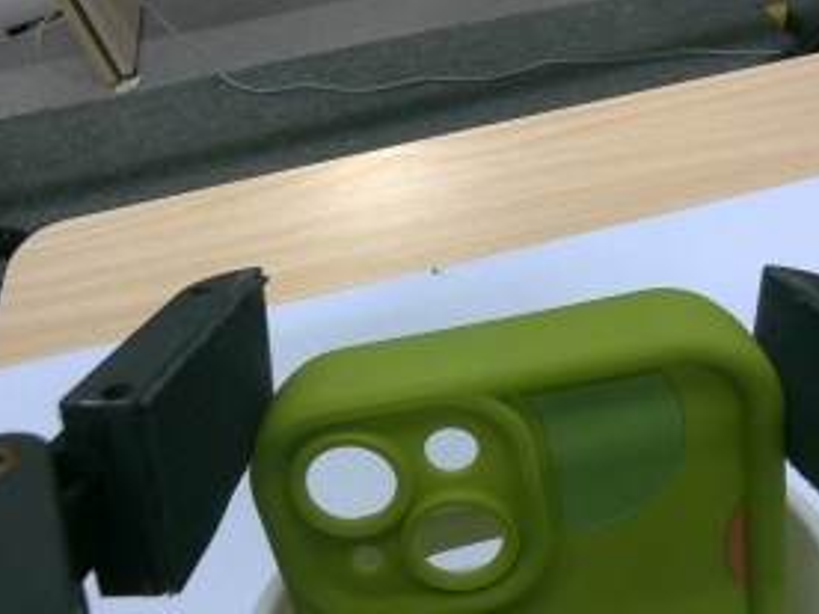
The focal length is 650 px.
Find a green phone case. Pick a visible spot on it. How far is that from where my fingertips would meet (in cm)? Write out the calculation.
Where the fingertips would meet: pixel (513, 301), depth ≈ 11.4 cm
Green phone case: pixel (517, 464), depth ≈ 9.0 cm
Forward = object depth - fingertip depth = 9.0 - 11.4 = -2.4 cm
Right of the fingertips ≈ -0.1 cm
Down from the fingertips ≈ 2.1 cm
Straight-line distance = √(forward² + right² + down²) = √((-2.4)² + (-0.1)² + 2.1²) = 3.2 cm
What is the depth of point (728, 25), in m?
1.433
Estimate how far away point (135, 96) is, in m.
1.450
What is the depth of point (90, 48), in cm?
141.3
